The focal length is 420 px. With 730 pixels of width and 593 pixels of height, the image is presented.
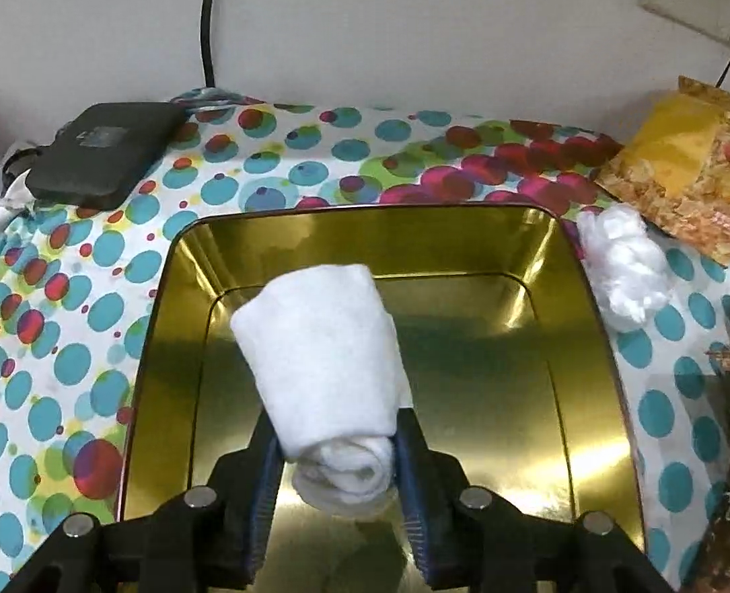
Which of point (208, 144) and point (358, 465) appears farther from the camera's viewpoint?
point (208, 144)

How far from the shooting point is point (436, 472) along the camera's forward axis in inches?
3.28

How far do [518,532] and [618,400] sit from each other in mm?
70

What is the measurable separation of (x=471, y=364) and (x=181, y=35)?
11.63 inches

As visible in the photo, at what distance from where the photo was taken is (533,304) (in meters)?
0.18

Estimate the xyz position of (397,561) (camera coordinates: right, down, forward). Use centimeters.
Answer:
(1.4, 9.8, 13.0)

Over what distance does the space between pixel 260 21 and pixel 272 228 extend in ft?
0.61

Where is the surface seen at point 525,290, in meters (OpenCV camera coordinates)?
(0.077, -0.003, 0.189)

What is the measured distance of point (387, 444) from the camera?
0.10m

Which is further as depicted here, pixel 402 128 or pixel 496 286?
pixel 402 128

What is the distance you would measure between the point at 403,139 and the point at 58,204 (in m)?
0.25

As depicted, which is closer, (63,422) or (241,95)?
(63,422)

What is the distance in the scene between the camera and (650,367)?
0.17m

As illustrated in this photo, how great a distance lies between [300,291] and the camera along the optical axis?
11.5 cm

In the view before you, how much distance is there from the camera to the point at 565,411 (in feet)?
0.49

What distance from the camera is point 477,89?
265 mm

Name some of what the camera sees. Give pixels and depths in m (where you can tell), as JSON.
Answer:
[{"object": "rolled white towel", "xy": [326, 356], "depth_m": 0.106}, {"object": "gold metal tin", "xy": [587, 416], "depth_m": 0.129}, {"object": "yellow snack bag", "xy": [691, 166]}]

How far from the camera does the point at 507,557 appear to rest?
0.187ft
